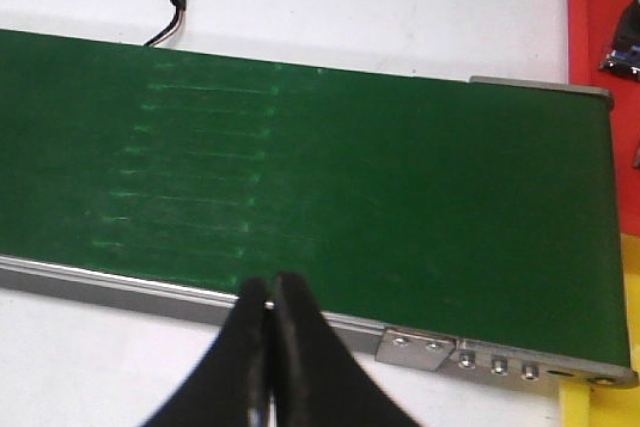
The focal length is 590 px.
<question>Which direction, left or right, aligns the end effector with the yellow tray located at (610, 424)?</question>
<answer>right</answer>
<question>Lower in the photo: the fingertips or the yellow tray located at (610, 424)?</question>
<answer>the yellow tray located at (610, 424)</answer>
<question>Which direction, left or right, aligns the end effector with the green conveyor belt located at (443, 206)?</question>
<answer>right</answer>
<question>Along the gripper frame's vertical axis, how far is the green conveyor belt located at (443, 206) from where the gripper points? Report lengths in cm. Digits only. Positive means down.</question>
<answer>5.9</answer>
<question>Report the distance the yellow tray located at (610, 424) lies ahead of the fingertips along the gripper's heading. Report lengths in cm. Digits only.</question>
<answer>15.0</answer>
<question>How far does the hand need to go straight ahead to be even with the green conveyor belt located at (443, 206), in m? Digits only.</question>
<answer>0.183</answer>
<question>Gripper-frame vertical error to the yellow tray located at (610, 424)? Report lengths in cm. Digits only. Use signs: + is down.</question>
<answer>17.0</answer>
